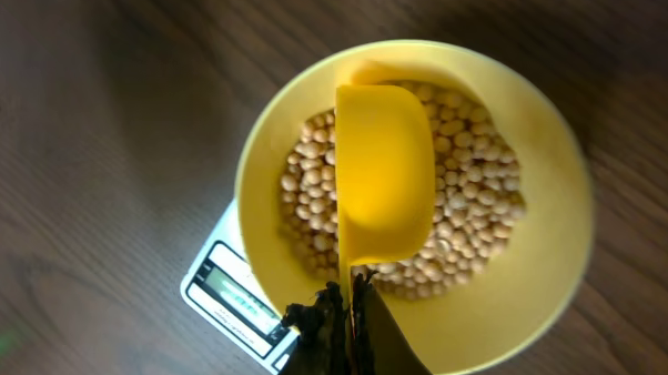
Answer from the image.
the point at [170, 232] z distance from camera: 0.245 m
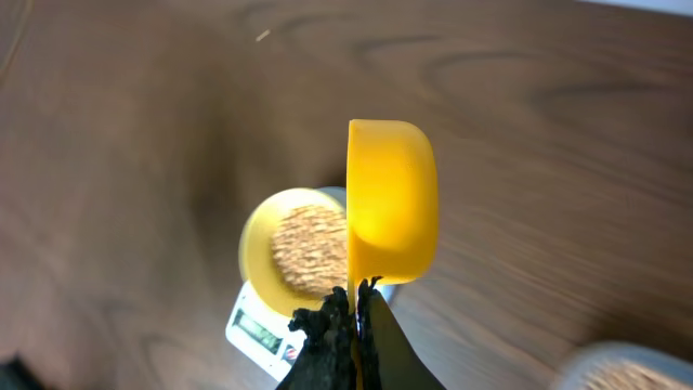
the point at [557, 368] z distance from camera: 0.308 m
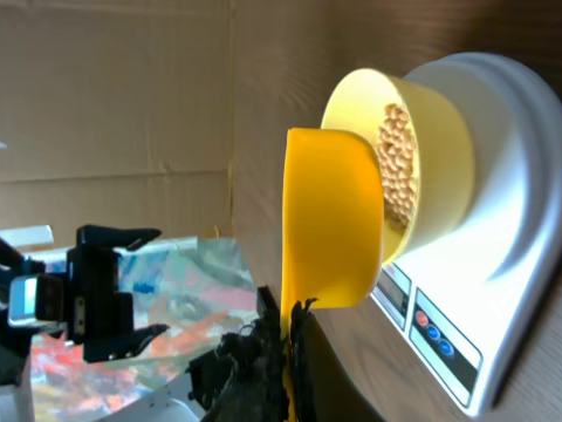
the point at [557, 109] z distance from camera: 0.183 m
